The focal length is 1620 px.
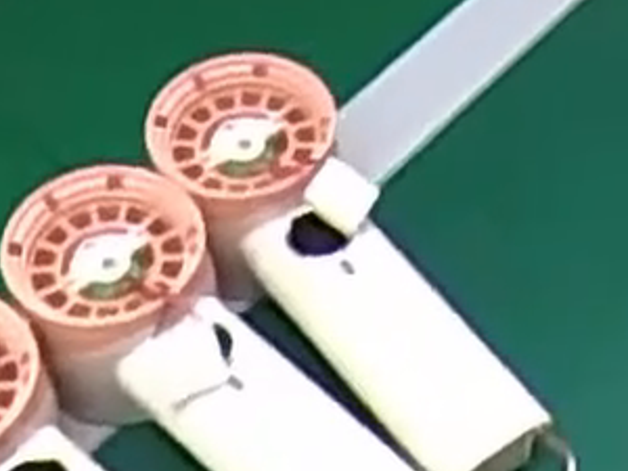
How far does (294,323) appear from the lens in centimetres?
53.0

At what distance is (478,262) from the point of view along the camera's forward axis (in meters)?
0.571

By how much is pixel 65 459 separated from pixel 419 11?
2.049 feet

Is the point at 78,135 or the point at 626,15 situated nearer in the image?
the point at 626,15

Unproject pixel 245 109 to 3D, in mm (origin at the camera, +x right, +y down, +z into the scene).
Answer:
(-23, -43, 565)

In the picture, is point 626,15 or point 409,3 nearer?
point 626,15

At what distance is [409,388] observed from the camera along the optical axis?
504 mm

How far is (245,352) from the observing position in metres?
0.507

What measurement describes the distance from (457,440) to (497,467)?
1.5cm

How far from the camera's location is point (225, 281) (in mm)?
560

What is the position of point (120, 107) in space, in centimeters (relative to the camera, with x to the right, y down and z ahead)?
(-12.1, -8.0, 103.9)

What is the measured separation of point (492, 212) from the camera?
0.592 meters

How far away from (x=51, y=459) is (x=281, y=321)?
85mm

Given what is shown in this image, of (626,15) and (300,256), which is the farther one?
(626,15)

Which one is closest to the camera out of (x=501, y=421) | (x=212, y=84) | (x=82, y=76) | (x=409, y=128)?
(x=501, y=421)

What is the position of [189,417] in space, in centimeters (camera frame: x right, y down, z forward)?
(-3.8, 5.5, 49.9)

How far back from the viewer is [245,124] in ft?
1.827

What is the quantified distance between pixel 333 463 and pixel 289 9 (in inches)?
22.51

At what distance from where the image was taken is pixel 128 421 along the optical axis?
0.540 metres

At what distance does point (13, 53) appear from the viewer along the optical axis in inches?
38.13

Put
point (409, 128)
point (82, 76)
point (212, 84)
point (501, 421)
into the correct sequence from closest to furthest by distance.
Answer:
1. point (501, 421)
2. point (212, 84)
3. point (409, 128)
4. point (82, 76)

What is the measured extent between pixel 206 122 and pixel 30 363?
112 millimetres

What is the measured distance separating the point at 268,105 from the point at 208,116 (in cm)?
2.1
